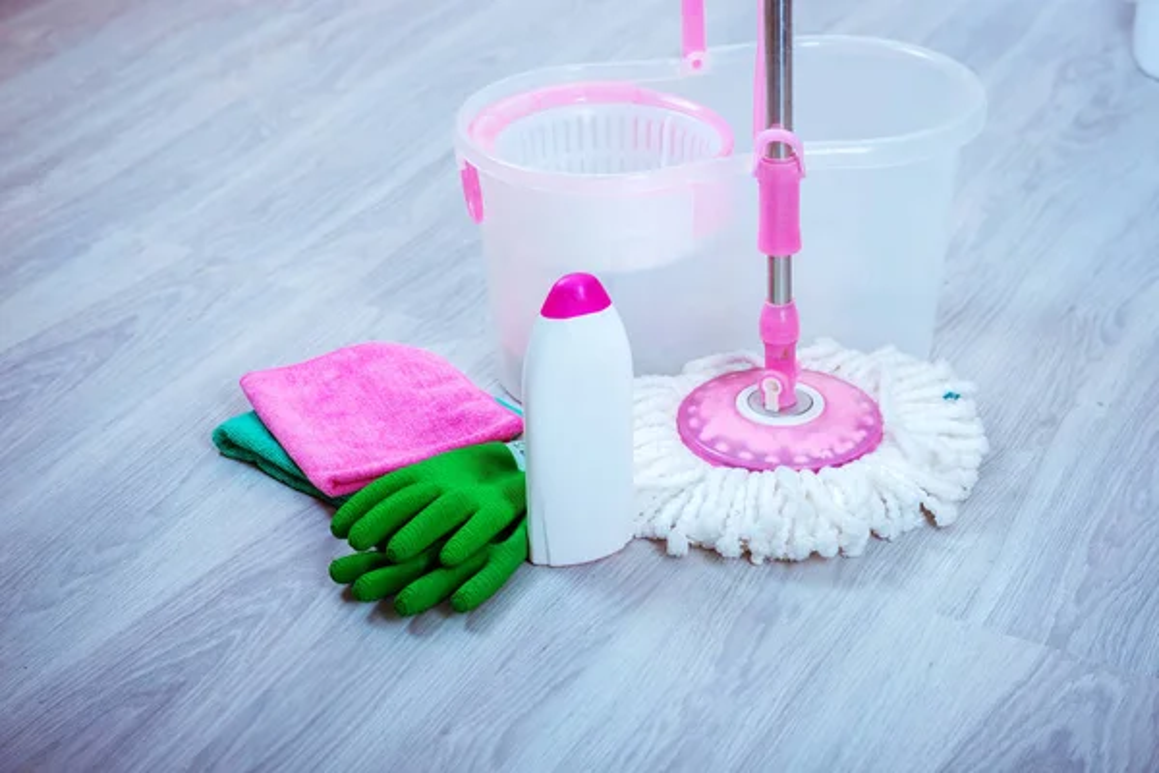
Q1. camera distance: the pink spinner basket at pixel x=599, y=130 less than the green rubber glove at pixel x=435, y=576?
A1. No.

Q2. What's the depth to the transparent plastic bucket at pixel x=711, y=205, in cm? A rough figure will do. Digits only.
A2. 184

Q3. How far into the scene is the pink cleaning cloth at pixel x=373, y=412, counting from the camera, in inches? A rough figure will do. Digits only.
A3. 73

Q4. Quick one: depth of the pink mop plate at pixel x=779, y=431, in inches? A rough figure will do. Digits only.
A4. 71

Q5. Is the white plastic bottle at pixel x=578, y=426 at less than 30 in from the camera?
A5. No.

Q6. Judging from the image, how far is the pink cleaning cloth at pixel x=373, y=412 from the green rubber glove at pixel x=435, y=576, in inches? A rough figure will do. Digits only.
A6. 9

